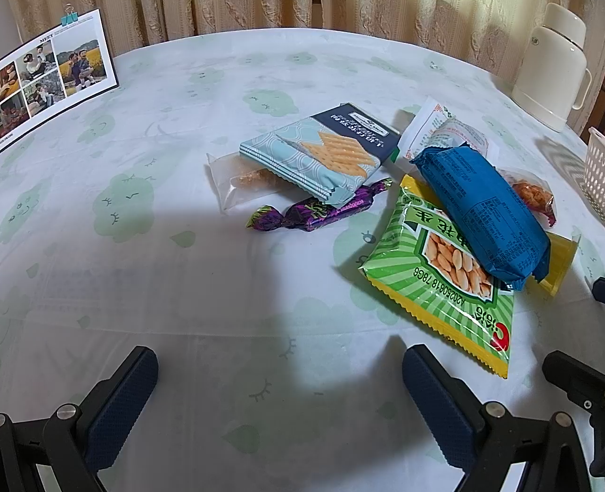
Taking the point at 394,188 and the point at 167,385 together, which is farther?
the point at 394,188

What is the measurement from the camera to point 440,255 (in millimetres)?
127

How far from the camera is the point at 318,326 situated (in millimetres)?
118

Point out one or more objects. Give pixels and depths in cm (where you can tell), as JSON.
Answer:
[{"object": "cracker pack", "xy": [319, 157], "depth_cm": 13.7}, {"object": "photo card", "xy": [32, 86]}, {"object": "white printed packet", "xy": [437, 129], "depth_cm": 20.3}, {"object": "blue pack", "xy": [479, 209], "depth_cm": 12.8}, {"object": "green peanut bag", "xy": [437, 275], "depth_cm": 12.0}, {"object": "purple candy", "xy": [319, 209], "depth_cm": 14.6}]

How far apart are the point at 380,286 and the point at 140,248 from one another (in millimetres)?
122

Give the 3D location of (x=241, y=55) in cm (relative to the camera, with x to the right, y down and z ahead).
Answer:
(-8.5, -28.8, 36.0)

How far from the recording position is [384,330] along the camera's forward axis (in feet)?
0.390

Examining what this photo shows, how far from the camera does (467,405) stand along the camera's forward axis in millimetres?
65

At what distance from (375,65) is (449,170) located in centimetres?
30.6

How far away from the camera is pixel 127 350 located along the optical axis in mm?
104

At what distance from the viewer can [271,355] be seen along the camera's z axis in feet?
0.359

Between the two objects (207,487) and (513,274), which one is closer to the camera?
(207,487)

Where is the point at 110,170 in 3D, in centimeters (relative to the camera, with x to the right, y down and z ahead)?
(-14.5, -6.0, 18.2)

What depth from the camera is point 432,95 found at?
30.4 cm

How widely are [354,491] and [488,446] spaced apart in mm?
57

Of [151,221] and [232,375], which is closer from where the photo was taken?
[232,375]

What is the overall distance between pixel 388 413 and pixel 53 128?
445 mm

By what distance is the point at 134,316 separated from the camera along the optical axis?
114 millimetres
